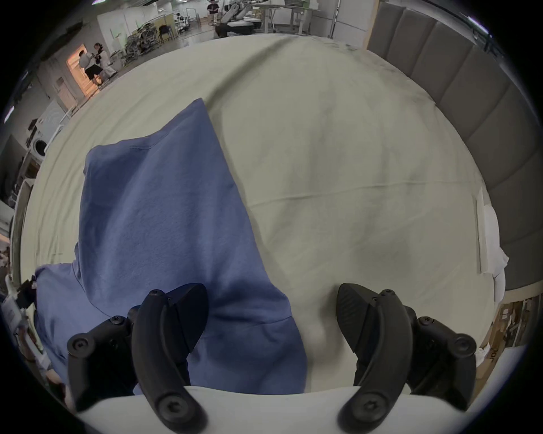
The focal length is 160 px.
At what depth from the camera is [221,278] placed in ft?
0.295

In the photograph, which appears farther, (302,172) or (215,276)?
(302,172)

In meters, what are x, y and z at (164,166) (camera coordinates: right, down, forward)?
(-0.087, -0.042, 0.109)

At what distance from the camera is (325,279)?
92mm

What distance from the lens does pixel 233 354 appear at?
7.9 centimetres

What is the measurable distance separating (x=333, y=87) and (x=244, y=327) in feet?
0.932

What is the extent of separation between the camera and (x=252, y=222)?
0.333 ft

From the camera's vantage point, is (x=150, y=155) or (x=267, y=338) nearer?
(x=267, y=338)

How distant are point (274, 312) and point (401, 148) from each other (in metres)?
0.209

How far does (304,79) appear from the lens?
168 millimetres

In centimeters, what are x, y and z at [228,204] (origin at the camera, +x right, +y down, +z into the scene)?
(-2.8, -0.8, 10.5)

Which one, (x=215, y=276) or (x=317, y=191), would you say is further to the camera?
(x=317, y=191)

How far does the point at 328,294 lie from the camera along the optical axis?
0.296 ft

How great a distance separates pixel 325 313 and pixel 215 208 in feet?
0.326

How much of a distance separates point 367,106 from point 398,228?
0.170m

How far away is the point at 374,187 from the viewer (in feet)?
0.377

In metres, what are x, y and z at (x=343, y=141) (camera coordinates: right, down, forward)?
(0.067, -0.070, 0.129)

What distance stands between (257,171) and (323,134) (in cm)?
7.5

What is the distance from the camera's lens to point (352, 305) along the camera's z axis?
76 millimetres

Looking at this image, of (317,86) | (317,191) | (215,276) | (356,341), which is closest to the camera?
(356,341)

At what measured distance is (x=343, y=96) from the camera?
0.159 m

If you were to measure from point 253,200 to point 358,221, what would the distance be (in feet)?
0.248

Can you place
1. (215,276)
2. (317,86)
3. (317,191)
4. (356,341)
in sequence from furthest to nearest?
(317,86), (317,191), (215,276), (356,341)
